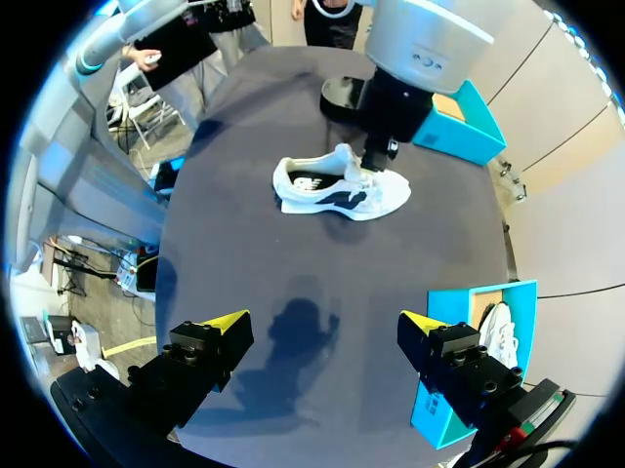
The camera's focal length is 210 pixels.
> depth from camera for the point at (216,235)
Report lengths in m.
0.406 m
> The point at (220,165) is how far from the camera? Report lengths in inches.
17.5 in
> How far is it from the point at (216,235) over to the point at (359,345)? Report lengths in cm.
38.7 cm
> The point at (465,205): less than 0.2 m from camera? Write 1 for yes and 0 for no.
0
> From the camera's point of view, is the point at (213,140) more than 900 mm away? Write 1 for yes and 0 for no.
0
